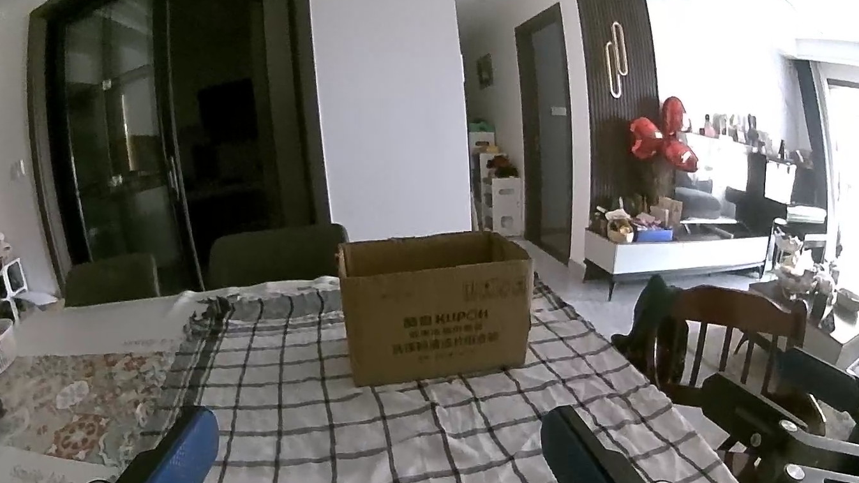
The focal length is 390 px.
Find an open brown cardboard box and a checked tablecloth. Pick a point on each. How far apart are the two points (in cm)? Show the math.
Open brown cardboard box: at (436, 311), depth ~ 45.3 cm
Checked tablecloth: at (385, 470), depth ~ 35.7 cm
Offset in the image plane ~ 16.4 cm
Depth offset = 45.3 - 35.7 = 9.6 cm
Straight-line distance = sqrt(offset in the image plane**2 + depth offset**2) = sqrt(16.4**2 + 9.6**2) = 19.0 cm
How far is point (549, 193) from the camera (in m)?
3.19
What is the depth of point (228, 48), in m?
1.45
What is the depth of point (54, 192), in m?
1.49
